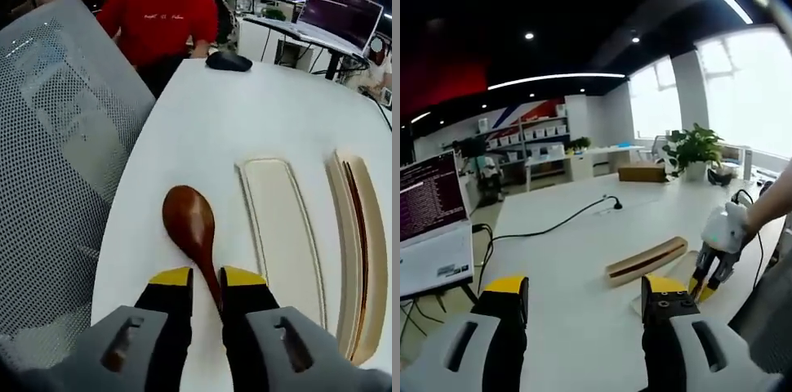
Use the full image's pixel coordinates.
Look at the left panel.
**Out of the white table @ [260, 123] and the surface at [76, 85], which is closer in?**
The surface at [76, 85]

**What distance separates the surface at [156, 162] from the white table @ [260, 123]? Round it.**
14 centimeters

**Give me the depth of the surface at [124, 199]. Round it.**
16 centimeters

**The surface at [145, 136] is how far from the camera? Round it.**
20 centimeters

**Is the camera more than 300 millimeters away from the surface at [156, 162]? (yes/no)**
No

